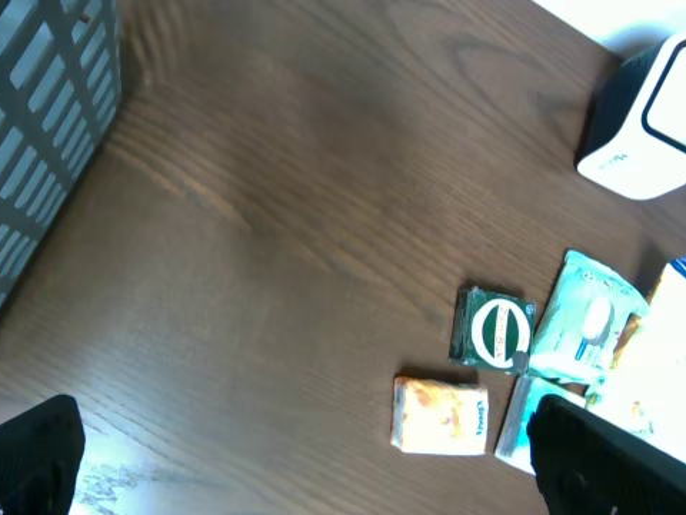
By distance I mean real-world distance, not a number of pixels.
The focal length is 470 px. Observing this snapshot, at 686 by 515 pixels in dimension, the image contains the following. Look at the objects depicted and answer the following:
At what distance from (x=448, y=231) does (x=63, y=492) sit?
372 millimetres

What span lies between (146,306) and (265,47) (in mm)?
238

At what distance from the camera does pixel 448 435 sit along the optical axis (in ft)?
1.187

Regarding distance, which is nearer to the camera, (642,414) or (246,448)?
(246,448)

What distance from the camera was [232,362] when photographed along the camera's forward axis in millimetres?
348

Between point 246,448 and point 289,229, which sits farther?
point 289,229

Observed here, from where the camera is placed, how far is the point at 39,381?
0.304 meters

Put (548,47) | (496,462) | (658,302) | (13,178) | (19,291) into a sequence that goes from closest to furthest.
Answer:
(13,178), (19,291), (496,462), (658,302), (548,47)

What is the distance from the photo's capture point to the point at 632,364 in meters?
0.424

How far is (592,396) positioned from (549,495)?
0.385m

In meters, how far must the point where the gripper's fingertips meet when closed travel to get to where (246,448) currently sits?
0.278

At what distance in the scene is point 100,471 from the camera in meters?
0.309

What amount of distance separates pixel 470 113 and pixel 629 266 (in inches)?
8.62

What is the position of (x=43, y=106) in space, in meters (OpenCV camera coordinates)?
(-0.145, -0.073, 0.211)

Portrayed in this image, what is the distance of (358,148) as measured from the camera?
0.406m

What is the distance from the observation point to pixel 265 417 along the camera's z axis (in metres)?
0.350

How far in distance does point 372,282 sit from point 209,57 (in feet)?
0.756

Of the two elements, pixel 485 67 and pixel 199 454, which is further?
pixel 485 67

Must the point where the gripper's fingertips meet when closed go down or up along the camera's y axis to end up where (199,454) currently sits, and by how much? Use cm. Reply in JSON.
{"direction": "down", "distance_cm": 11.0}

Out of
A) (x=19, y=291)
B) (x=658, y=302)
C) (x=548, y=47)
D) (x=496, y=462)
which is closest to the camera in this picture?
(x=19, y=291)

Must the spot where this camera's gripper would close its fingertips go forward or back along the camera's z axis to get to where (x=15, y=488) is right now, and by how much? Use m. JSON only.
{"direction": "back", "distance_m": 0.020}

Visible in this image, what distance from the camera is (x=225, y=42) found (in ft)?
1.252

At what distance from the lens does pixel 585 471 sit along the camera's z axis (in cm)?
7.7

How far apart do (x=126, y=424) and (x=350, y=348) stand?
177 mm

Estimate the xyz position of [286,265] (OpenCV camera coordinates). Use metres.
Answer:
(-0.046, 0.006, 0.371)

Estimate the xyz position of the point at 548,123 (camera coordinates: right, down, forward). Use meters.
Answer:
(0.200, -0.132, 0.474)

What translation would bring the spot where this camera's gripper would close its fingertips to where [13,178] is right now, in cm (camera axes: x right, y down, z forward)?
(-15.5, -7.4, 12.2)
